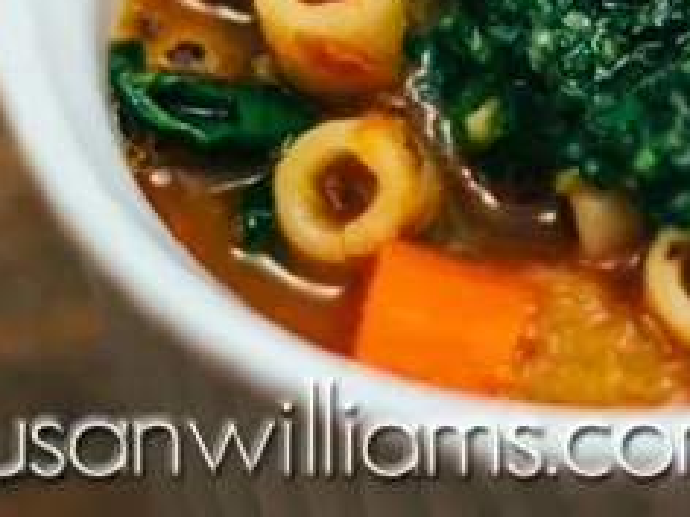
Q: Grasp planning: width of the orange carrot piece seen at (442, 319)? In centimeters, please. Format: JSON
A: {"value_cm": 1.1}
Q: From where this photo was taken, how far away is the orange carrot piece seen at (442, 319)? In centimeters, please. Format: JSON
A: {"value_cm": 25.5}
